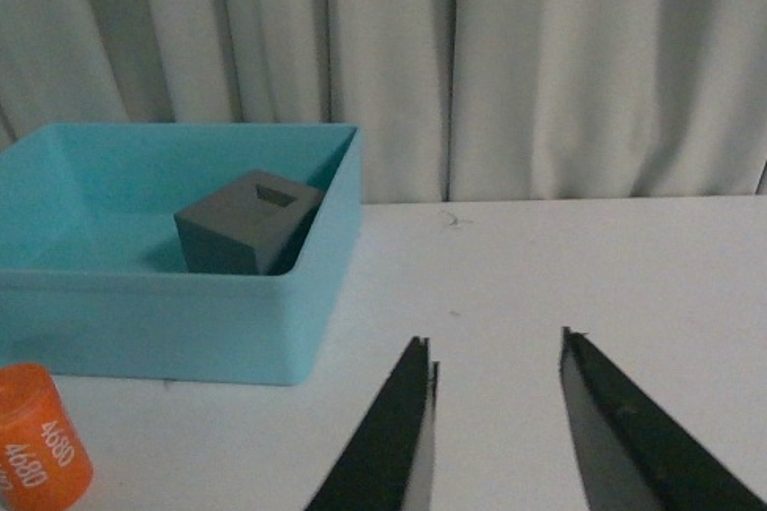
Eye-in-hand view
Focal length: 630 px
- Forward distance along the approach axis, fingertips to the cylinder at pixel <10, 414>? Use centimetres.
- About 14.8 cm.
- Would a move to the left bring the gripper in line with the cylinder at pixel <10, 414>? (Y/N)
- Y.
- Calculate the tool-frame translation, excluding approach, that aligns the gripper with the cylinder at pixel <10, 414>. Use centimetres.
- Left 22.0 cm, down 18.4 cm.
